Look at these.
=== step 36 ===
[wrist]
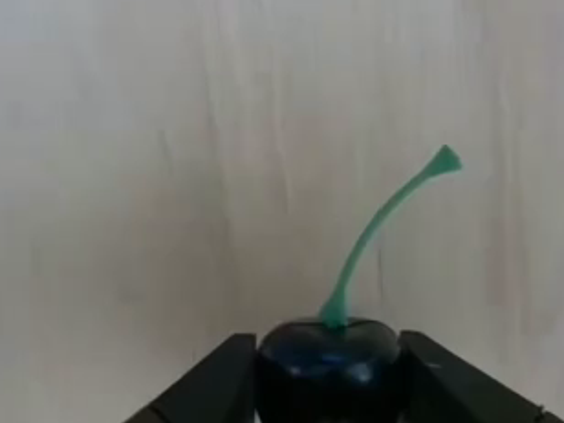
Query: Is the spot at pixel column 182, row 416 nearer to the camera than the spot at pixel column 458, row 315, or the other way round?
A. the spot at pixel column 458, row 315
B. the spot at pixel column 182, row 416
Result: B
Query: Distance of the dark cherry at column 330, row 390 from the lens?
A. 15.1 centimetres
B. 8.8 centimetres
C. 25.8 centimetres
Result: B
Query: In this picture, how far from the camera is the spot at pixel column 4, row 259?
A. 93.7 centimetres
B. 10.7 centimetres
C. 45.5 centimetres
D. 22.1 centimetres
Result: B
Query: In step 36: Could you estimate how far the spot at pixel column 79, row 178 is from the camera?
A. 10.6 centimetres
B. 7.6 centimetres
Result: A
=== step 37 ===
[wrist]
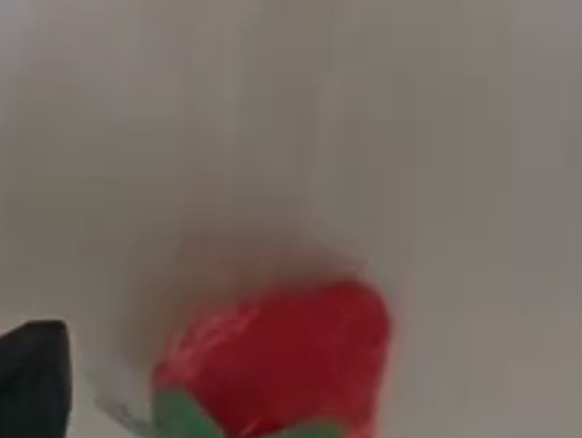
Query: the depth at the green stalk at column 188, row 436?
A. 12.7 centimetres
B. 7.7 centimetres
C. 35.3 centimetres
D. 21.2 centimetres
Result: A
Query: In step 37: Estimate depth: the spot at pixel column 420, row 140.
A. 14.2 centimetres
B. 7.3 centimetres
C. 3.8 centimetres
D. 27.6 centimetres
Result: A
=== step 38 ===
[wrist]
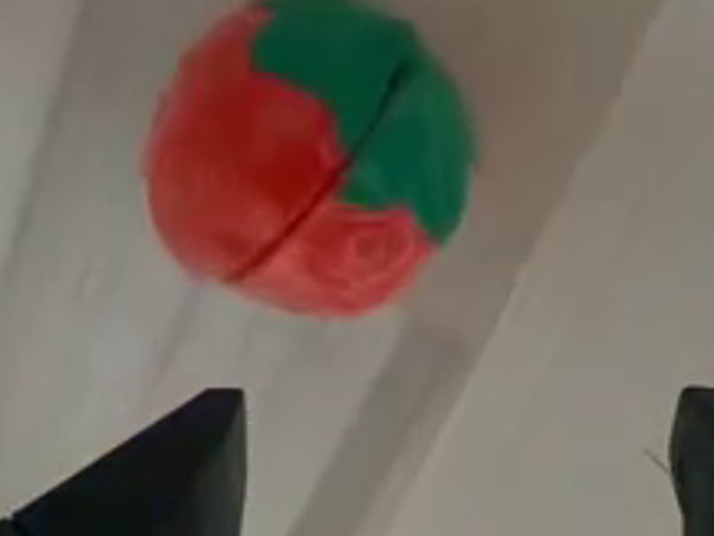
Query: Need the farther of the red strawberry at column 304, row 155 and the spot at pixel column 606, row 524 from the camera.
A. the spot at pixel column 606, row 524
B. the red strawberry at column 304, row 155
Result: A
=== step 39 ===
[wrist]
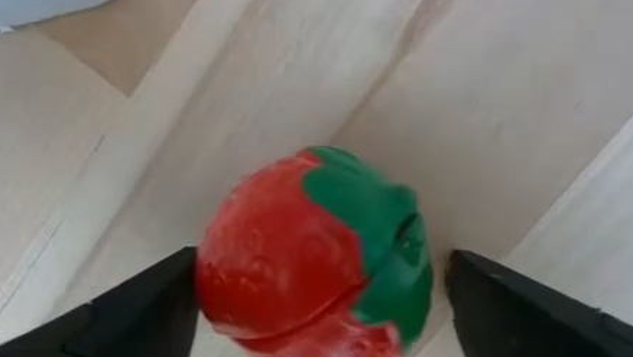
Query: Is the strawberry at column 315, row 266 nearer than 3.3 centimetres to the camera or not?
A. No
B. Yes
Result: A
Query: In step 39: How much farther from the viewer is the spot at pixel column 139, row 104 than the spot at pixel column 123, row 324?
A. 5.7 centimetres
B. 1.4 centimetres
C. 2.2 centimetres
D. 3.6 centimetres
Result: D
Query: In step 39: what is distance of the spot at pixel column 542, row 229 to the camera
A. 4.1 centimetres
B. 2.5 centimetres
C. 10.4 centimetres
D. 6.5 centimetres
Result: C
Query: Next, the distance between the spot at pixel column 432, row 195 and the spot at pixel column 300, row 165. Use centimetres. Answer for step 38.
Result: 1.7 centimetres
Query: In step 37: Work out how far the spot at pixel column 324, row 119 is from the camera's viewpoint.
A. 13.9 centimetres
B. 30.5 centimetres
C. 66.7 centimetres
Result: A
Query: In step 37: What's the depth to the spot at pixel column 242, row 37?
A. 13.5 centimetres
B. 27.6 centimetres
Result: A
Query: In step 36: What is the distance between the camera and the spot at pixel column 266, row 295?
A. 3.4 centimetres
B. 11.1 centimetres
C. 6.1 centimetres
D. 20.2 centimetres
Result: B
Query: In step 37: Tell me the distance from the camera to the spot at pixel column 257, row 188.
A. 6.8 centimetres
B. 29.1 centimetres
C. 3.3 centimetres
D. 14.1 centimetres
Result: D
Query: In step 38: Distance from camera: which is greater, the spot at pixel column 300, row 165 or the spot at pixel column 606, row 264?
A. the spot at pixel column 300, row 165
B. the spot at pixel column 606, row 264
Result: B
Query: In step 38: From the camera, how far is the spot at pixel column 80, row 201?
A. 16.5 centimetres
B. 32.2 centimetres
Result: A
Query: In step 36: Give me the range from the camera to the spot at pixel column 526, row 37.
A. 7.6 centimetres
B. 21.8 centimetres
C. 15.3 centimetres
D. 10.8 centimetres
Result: D
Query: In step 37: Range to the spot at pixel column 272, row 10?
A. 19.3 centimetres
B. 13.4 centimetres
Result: B
